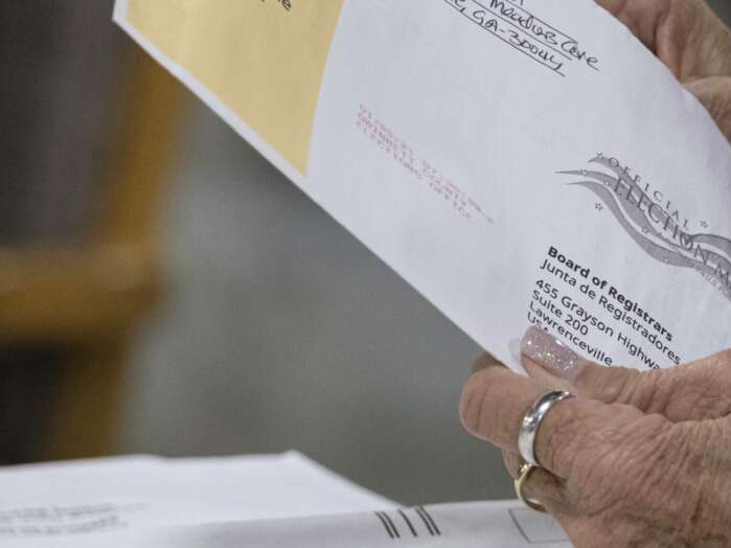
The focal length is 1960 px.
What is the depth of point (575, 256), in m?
0.607
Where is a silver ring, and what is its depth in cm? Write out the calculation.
Pixel: (535, 423)
Edges: (520, 455), (556, 389)
Span in the image = sqrt((556 - 520)^2 + (455 - 389)^2) = 75 px
Actual span ≈ 2.2 cm
Distance = focal length * actual span / span in the image = 1960 * 2.2 / 75 = 57.5 cm
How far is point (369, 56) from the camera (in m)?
0.602
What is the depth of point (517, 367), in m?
0.609
